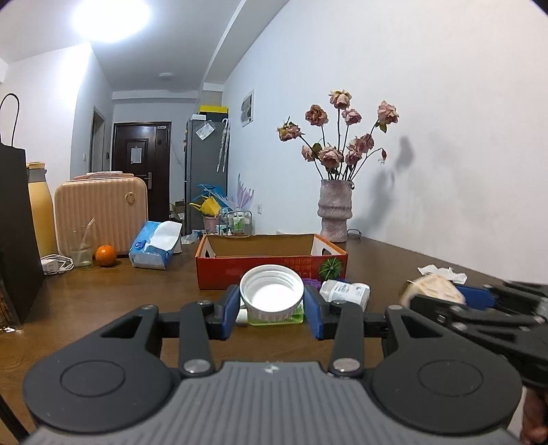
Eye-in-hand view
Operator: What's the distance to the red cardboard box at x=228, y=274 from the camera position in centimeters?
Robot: 50.9 centimetres
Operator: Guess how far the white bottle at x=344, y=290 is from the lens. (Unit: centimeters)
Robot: 42.5 centimetres
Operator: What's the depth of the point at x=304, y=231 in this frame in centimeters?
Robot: 162.6 centimetres
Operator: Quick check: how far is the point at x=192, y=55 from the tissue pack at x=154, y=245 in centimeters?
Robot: 327.6 centimetres
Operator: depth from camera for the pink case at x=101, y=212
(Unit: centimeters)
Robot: 61.9 centimetres
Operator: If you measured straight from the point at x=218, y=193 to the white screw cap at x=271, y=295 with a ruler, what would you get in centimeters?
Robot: 290.7 centimetres
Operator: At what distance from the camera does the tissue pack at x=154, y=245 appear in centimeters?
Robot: 60.5 centimetres
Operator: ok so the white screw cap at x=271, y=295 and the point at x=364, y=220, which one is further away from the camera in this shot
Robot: the point at x=364, y=220
